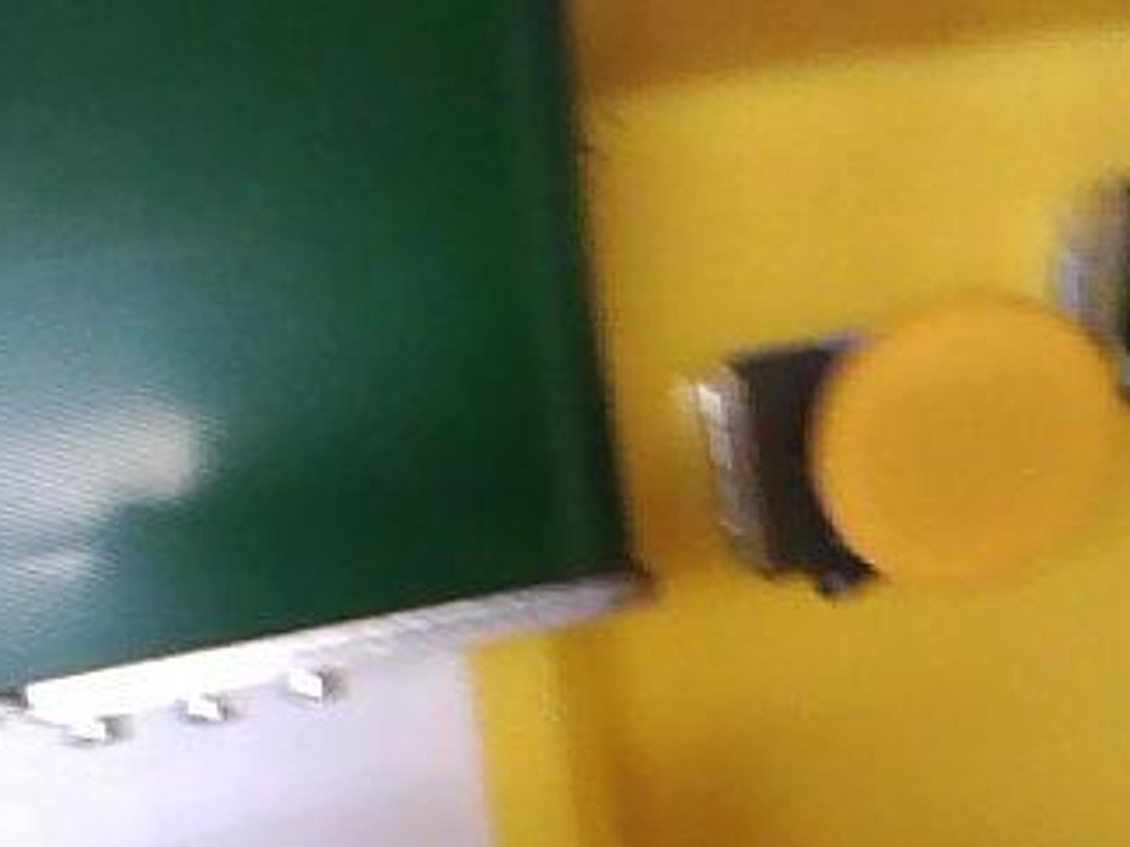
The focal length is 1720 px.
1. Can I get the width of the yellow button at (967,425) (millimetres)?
40mm, roughly.
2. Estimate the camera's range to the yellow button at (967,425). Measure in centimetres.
Roughly 21.8cm from the viewpoint.
